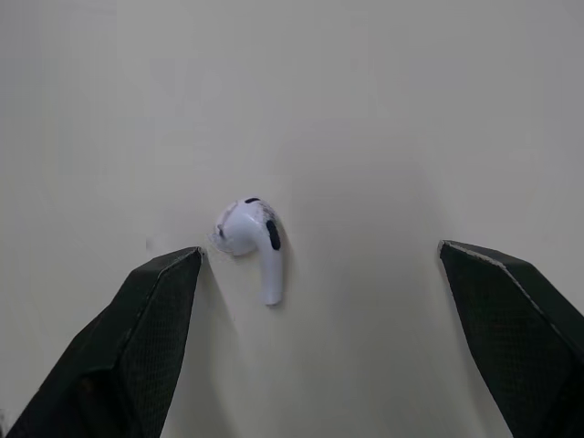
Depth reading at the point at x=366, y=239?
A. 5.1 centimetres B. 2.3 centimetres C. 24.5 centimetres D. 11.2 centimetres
D
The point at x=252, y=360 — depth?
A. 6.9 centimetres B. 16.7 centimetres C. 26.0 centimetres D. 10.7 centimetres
D
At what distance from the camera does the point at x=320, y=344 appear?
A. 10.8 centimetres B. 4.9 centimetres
A
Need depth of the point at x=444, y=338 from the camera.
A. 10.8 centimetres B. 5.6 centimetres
A
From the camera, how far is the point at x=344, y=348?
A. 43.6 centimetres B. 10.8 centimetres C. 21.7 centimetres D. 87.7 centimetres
B
